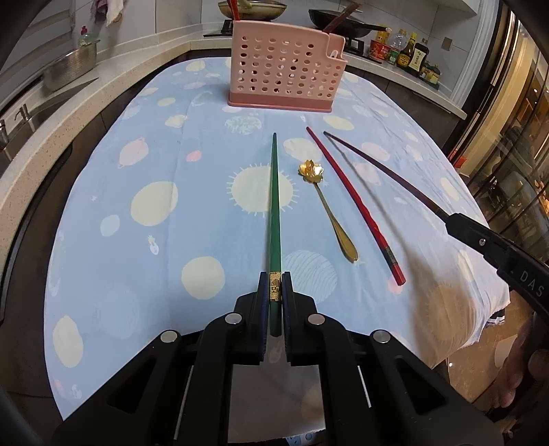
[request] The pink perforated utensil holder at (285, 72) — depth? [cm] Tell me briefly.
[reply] 26.0 centimeters or so.
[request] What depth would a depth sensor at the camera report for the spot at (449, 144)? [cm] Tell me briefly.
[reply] It's roughly 83.5 centimeters from the lens.
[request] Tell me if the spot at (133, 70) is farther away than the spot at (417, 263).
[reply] Yep.
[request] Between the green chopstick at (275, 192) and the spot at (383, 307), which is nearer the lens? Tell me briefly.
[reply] The spot at (383, 307) is in front.
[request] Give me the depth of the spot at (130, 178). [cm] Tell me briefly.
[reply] Its depth is about 19.1 centimeters.
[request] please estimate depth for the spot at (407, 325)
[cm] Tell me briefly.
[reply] It's about 14.4 centimeters away.
